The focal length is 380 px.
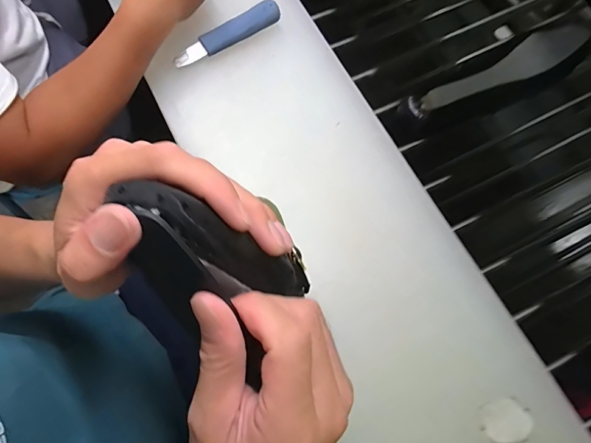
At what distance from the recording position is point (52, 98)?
406 millimetres

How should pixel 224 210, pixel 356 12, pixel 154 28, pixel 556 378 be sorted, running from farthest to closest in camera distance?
pixel 356 12
pixel 556 378
pixel 154 28
pixel 224 210

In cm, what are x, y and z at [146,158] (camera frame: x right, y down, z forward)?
(-7.1, -3.0, 17.4)

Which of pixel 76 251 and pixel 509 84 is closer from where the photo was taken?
pixel 76 251

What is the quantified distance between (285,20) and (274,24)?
1.9cm

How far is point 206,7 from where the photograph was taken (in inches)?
19.15

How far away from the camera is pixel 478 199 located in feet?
1.76

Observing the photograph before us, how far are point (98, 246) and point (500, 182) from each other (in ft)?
1.75

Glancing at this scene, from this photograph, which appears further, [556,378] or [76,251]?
[556,378]

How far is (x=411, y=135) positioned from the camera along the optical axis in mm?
555

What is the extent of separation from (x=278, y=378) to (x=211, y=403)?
0.04m

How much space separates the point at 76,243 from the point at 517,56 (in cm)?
57.5

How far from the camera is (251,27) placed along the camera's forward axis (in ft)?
1.63

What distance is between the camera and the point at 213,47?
487 mm

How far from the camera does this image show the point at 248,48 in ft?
1.66

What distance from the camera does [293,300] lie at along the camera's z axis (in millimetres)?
201

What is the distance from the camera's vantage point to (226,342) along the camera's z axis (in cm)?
18.2

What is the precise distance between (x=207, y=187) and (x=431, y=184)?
0.43 meters

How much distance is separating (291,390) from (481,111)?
52.2 centimetres

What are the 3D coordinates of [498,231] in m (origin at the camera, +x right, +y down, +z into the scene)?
(0.258, 0.013, 0.522)

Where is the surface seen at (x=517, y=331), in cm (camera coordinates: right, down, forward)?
(26.1, 13.2, 48.6)

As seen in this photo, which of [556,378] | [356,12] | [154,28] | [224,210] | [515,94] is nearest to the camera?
[224,210]
